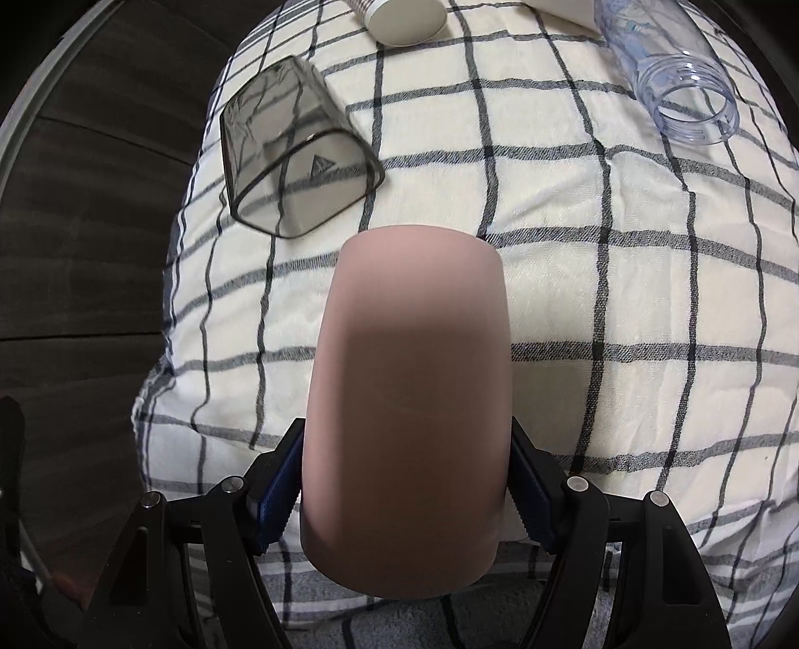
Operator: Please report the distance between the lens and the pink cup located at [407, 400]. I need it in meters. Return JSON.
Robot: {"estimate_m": 0.076}
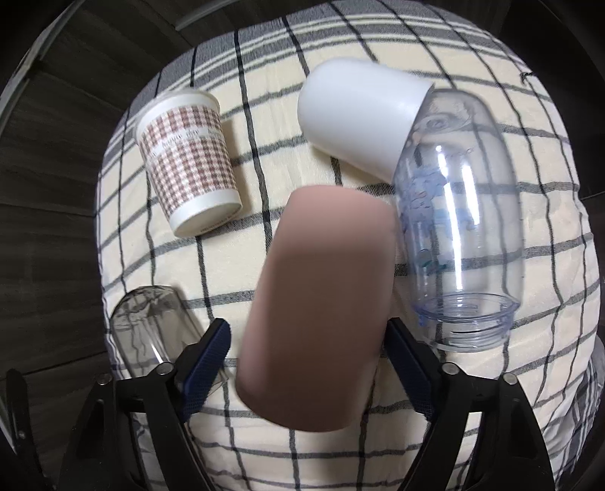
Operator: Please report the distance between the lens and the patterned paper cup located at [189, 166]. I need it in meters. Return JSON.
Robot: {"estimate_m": 0.121}
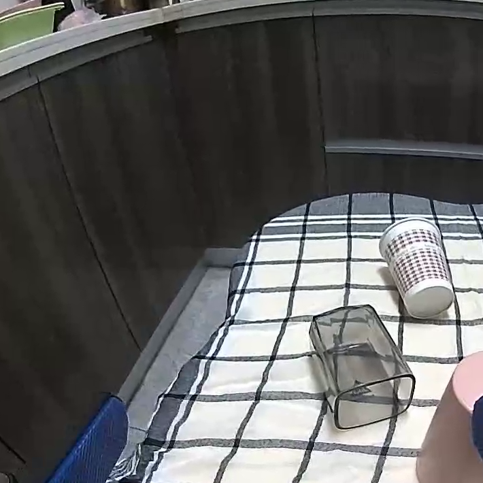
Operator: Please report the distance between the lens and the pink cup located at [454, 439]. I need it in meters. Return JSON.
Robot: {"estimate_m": 0.234}
